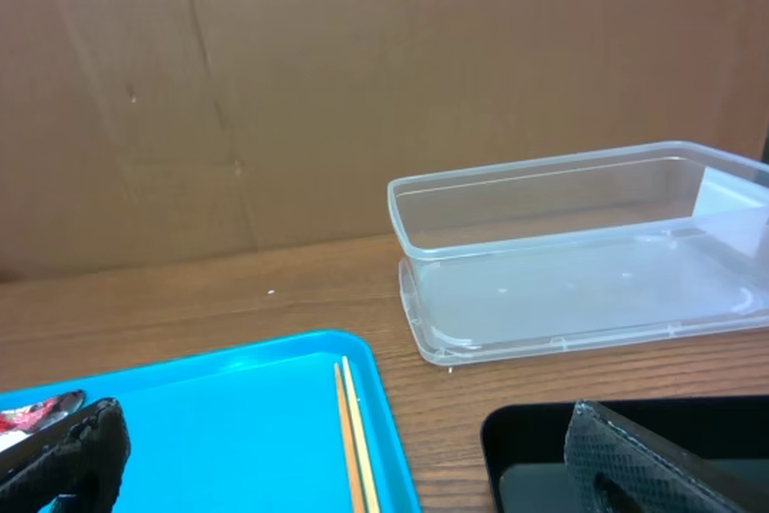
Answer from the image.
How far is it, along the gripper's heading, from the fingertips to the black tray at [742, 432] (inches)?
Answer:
4.8 inches
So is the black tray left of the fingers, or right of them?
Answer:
right
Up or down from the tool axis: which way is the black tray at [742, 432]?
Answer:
down
